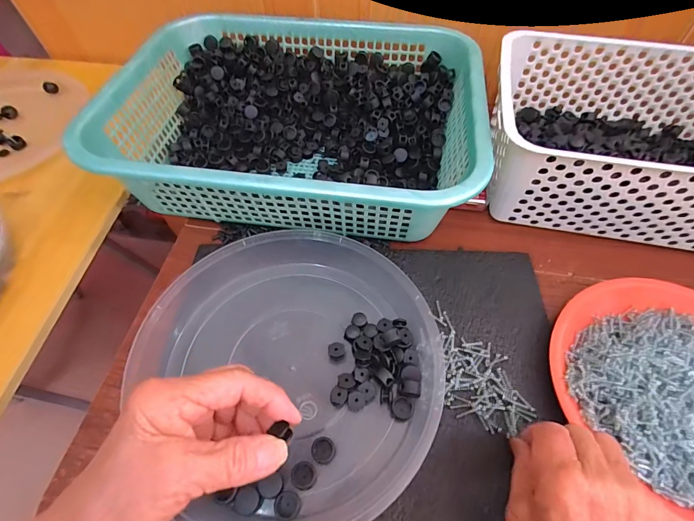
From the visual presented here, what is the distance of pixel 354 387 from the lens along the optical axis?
29.4 cm

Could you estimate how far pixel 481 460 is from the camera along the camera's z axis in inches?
10.81

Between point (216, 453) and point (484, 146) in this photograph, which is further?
point (484, 146)

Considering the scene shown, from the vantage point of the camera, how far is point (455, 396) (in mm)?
296

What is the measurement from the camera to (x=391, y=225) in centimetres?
35.6

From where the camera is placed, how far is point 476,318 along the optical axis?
0.338m

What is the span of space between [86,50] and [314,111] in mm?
416

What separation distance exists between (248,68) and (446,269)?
36.3cm

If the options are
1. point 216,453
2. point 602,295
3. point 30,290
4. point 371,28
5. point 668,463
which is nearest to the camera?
point 216,453

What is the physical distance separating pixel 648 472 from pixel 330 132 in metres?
0.438

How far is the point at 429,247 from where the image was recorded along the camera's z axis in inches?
15.33

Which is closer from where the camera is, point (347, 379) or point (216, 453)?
point (216, 453)

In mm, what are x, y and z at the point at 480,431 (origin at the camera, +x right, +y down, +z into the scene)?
(103, 131, 283)

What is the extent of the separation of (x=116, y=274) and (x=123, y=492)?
1.014 metres

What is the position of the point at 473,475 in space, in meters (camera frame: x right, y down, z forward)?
(0.092, 0.157, 0.270)

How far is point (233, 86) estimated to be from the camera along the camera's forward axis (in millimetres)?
482

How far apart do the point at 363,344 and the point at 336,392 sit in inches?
1.75

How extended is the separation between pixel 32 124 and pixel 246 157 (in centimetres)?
33.1

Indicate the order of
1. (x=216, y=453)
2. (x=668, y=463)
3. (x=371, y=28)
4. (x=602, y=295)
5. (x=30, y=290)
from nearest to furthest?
(x=216, y=453) < (x=668, y=463) < (x=602, y=295) < (x=30, y=290) < (x=371, y=28)

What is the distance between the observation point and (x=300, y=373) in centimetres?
31.0

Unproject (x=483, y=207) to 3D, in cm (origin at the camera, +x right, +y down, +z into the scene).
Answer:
(15.1, -5.9, 40.9)

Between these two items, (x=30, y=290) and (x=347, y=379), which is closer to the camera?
(x=347, y=379)

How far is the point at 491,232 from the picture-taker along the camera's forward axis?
1.331 ft
